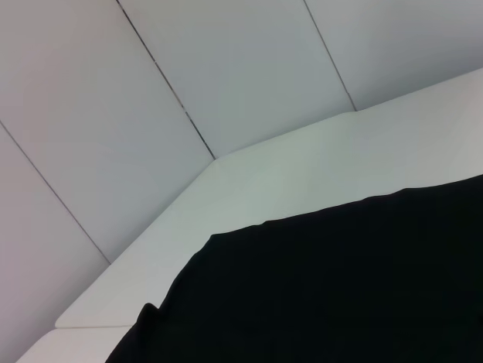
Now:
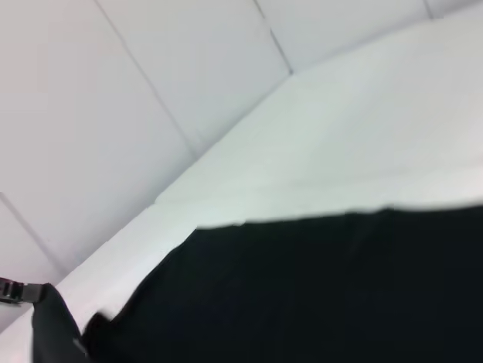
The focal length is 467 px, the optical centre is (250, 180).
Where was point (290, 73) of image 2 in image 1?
[214, 159]
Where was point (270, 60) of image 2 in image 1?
[193, 144]
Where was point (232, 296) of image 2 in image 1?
out of view
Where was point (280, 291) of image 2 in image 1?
out of view
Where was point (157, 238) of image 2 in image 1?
out of view
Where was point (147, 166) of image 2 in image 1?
[46, 279]
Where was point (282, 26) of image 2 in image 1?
[203, 109]
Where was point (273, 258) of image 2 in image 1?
out of view
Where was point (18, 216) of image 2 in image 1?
out of view
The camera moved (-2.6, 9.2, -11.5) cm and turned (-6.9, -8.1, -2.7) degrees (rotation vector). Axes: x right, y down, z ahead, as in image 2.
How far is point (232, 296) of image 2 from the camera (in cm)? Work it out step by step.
In image 1: out of view, so can't triangulate
Depth by eye ≈ 50.9 cm
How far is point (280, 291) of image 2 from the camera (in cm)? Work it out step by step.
In image 1: out of view, so can't triangulate
Depth by eye ≈ 47.0 cm
